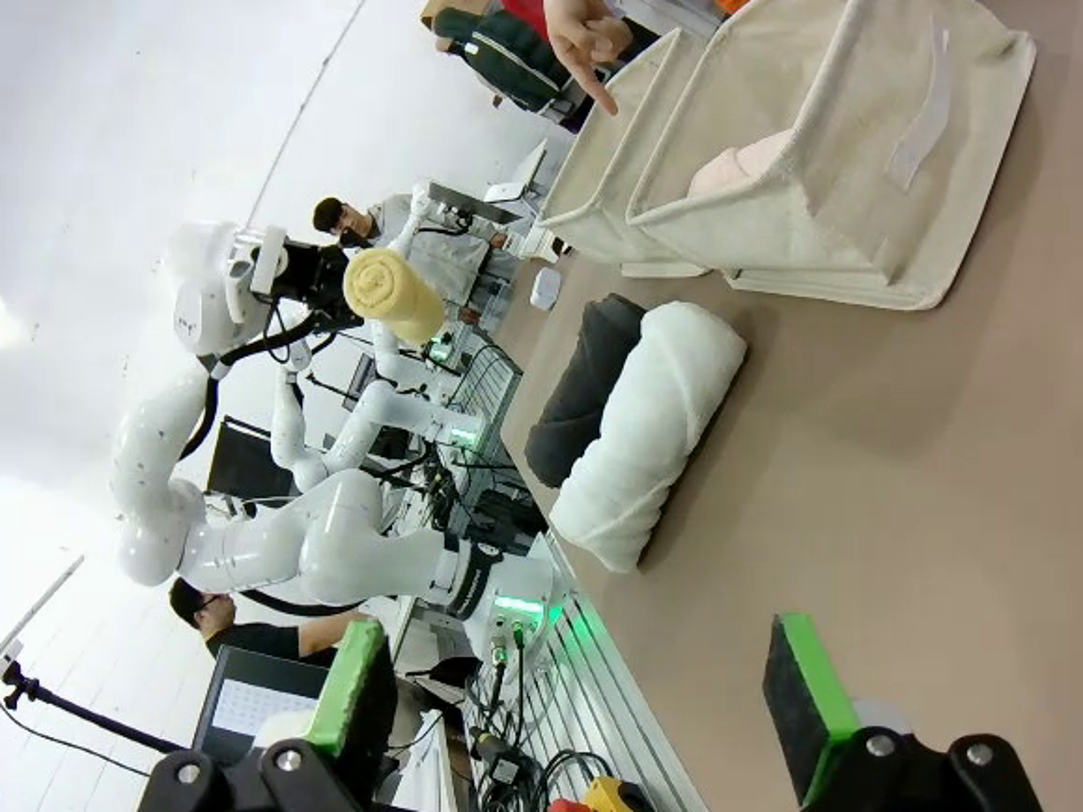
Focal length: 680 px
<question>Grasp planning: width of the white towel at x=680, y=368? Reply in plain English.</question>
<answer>Close to 75 mm.</answer>
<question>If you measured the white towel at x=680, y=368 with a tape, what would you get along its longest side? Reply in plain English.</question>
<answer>204 mm or so.</answer>
